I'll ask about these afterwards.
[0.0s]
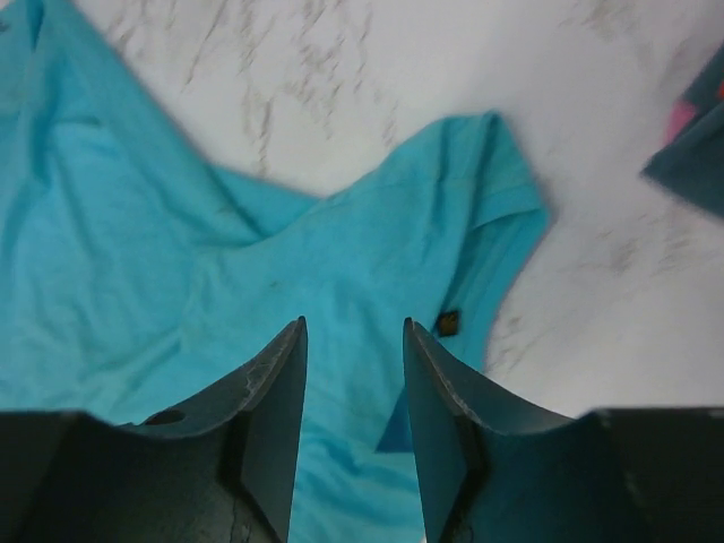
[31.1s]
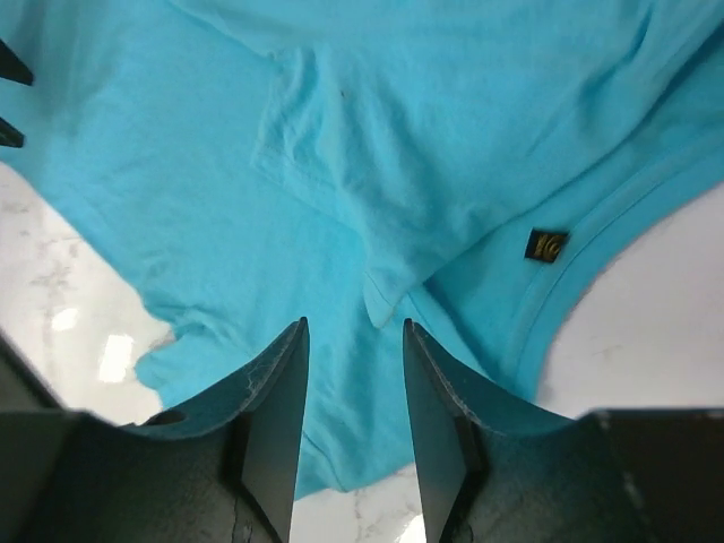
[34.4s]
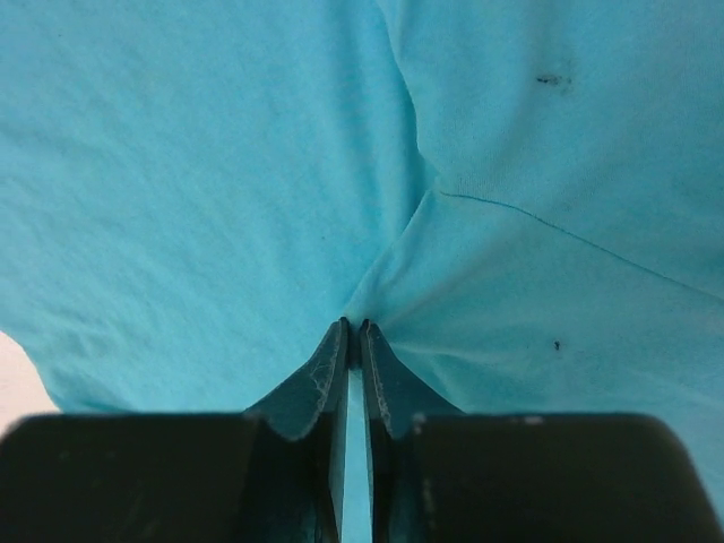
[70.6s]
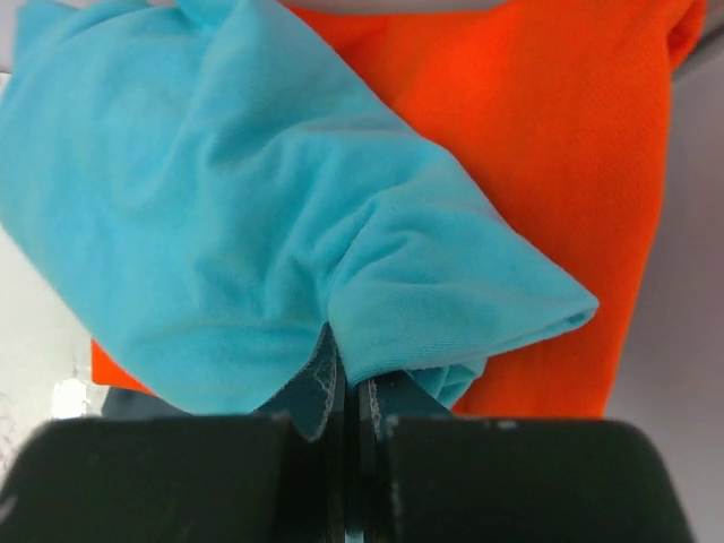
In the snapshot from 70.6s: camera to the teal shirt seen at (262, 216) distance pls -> 15.2 centimetres
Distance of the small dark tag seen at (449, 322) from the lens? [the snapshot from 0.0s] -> 29.1 centimetres
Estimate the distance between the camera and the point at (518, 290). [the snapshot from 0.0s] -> 28.9 centimetres
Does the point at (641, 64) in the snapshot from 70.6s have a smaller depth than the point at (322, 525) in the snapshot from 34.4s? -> no
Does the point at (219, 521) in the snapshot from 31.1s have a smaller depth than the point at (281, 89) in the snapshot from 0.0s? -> yes
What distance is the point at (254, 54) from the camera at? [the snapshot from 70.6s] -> 15.6 centimetres
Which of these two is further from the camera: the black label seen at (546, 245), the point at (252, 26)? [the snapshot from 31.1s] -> the point at (252, 26)
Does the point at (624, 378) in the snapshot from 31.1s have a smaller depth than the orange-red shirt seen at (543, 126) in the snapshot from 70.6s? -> no
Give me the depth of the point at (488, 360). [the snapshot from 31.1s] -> 24.3 centimetres
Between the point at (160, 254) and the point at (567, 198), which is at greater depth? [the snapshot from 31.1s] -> the point at (160, 254)
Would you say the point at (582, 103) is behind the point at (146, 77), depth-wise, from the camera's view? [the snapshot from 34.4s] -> no
